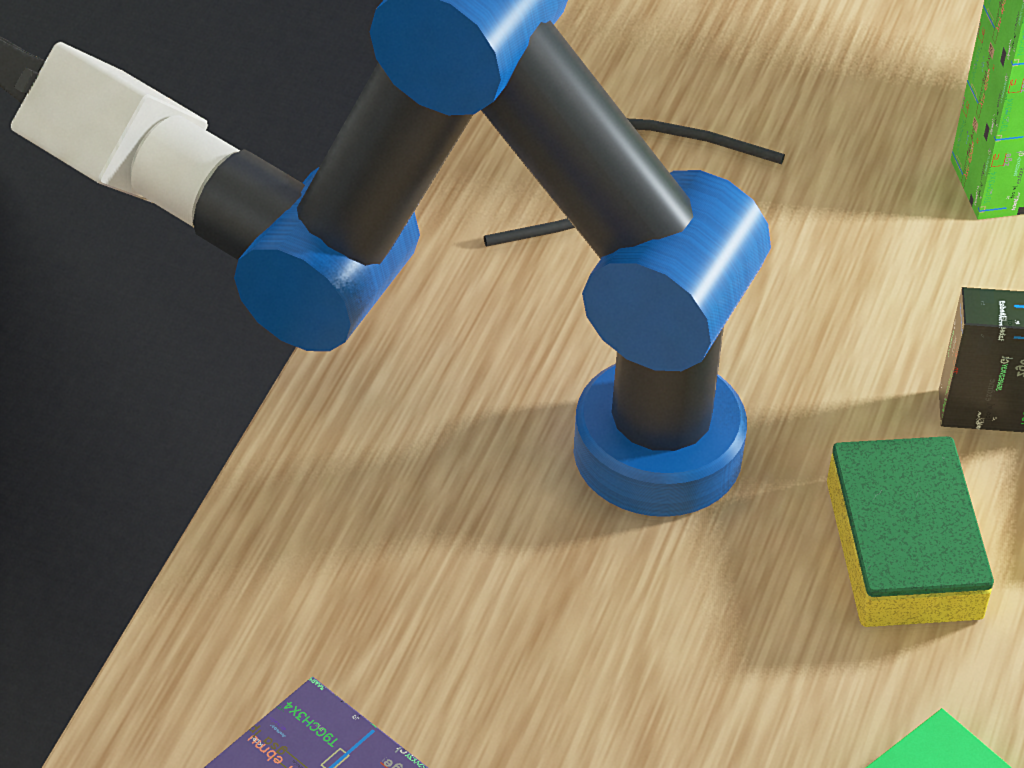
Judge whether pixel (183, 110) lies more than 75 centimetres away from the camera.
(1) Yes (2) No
1
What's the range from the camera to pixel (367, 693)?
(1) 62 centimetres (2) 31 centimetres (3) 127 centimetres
3
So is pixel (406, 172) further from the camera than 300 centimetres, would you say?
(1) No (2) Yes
1
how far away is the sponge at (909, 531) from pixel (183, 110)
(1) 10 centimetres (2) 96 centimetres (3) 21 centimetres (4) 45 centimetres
4
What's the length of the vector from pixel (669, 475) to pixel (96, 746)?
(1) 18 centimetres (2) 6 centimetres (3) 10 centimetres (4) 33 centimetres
4
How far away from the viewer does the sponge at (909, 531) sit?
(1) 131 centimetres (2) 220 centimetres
1
